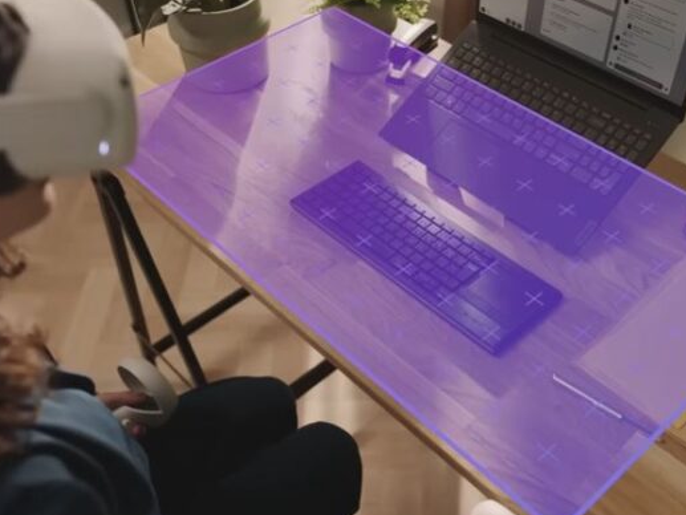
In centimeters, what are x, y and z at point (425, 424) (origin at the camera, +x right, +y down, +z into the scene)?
(9, 19, 88)

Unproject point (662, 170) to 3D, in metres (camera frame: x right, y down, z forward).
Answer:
(0.50, -0.13, 1.19)

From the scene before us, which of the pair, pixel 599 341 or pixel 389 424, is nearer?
pixel 599 341

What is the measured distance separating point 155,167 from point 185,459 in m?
0.42

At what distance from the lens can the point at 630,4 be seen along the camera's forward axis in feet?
3.58

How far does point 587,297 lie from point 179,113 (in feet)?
2.29

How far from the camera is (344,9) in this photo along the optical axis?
4.53ft

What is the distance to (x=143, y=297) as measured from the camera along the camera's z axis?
202 cm

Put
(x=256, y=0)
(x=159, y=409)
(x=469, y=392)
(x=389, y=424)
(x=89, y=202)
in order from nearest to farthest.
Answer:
(x=469, y=392) → (x=159, y=409) → (x=256, y=0) → (x=389, y=424) → (x=89, y=202)

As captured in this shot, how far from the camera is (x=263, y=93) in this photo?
1.31 m

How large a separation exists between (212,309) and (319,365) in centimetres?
30

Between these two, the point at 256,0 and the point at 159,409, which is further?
the point at 256,0

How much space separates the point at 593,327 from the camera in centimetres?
95

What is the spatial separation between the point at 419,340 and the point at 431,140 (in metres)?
0.38

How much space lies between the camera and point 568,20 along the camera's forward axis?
3.90ft

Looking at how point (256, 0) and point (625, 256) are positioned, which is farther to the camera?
point (256, 0)

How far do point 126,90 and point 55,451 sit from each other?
0.33 meters

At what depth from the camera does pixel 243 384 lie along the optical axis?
1192 mm

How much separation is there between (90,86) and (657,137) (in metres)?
0.85

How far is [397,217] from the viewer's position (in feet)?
3.54

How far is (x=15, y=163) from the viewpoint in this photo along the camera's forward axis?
21.9 inches

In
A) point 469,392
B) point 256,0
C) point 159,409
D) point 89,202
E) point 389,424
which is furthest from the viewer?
point 89,202

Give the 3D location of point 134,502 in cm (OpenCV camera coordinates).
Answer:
(-21, 24, 79)
